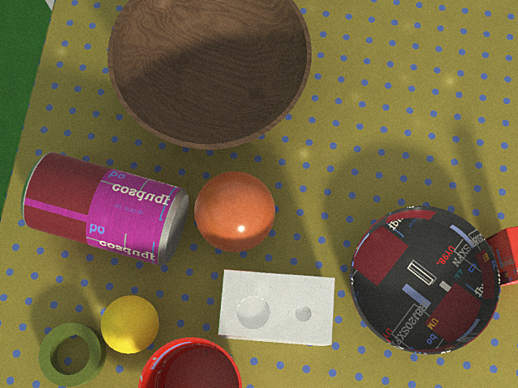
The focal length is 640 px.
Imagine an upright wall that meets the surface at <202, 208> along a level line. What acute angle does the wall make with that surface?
40°
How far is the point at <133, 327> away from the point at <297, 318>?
5.0 inches
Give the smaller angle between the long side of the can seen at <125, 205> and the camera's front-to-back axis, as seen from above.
73°
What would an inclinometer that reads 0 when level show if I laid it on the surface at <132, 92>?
57°
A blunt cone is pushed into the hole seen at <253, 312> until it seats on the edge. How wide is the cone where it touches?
1.0 inches
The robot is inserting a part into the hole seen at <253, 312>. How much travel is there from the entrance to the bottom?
0.2 inches
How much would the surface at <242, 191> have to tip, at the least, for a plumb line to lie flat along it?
69°
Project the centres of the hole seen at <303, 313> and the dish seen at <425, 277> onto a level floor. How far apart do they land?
4.2 inches
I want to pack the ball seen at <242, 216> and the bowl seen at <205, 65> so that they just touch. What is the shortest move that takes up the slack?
0.8 inches
